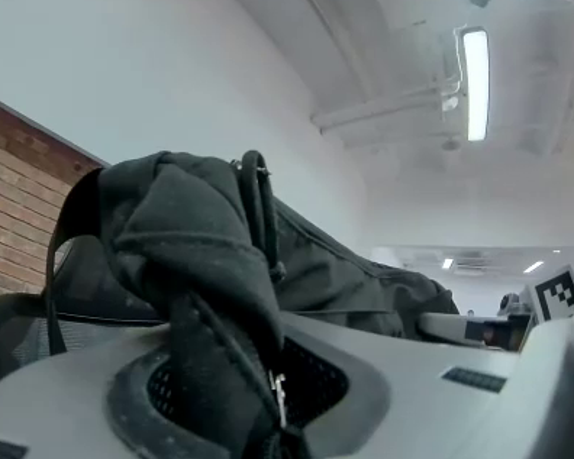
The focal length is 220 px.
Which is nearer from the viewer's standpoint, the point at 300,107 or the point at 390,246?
the point at 300,107

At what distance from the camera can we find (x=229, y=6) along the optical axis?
3.454ft

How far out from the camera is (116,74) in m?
0.61

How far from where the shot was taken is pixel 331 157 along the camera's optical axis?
226.9cm

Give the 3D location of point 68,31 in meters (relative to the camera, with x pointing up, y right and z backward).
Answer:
(0.824, -0.844, -0.388)

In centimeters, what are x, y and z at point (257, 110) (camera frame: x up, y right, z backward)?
(79.9, -17.4, -133.7)

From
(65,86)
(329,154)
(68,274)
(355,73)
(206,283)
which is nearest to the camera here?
(206,283)

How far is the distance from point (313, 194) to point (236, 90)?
43.97 inches

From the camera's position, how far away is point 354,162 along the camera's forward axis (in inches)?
112.66

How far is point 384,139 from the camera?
238.6 cm

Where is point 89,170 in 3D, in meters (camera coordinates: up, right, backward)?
(0.247, -0.838, -0.672)

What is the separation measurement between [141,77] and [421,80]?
2264 millimetres

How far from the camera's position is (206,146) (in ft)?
3.42

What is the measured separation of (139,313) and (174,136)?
84.4 centimetres

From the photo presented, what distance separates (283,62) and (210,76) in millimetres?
858

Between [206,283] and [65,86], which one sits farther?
[65,86]

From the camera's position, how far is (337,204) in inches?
95.37

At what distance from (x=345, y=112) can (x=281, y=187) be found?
939mm

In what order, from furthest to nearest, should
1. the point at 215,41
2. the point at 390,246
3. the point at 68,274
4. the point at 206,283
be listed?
the point at 390,246 > the point at 215,41 > the point at 68,274 > the point at 206,283

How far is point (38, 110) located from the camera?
1.294 feet

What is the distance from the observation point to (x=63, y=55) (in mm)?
407

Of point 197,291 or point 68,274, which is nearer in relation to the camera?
point 197,291

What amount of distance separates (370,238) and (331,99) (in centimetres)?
193.1
